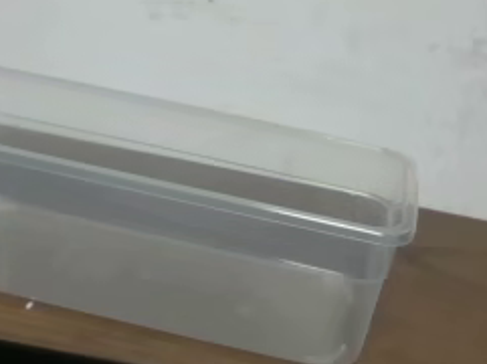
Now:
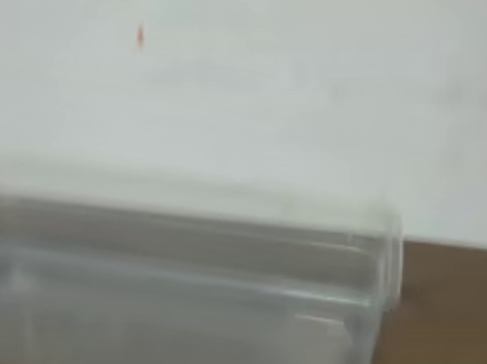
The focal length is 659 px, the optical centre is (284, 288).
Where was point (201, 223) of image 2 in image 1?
[201, 156]
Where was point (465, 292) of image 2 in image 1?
[470, 260]
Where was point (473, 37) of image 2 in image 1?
out of view
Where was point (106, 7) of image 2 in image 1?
out of view
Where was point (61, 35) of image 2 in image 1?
out of view
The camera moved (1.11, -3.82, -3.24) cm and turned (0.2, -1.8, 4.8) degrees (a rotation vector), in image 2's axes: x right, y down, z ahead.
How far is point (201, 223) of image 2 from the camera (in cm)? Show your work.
Match in image 1: (201, 156)
Lens distortion: small
With the camera's turn undone = (201, 156) rotated by (-0.2, 1.8, -4.8) degrees = (211, 165)
Parallax in y = 165 - 223 = -58 px
Pixels from centre = 165 - 288 = -123 px
Depth = (focal length · move down - pixels from centre · move ahead) / parallax = (659 · (-3.82) - (-123) · (-3.24)) / (-58) = (-2517.38 - 398.52) / (-58) = -2915.9 / (-58) = 50.3 cm
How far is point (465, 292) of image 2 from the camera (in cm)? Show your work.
Match in image 1: (470, 260)
Lens distortion: small
With the camera's turn undone = (470, 260) rotated by (-0.2, 1.8, -4.8) degrees = (490, 246)
Parallax in y = 246 - 292 = -46 px
Pixels from centre = 246 - 288 = -42 px
Depth = (focal length · move down - pixels from centre · move ahead) / parallax = (659 · (-3.82) - (-42) · (-3.24)) / (-46) = (-2517.38 - 136.08) / (-46) = -2653.46 / (-46) = 57.7 cm
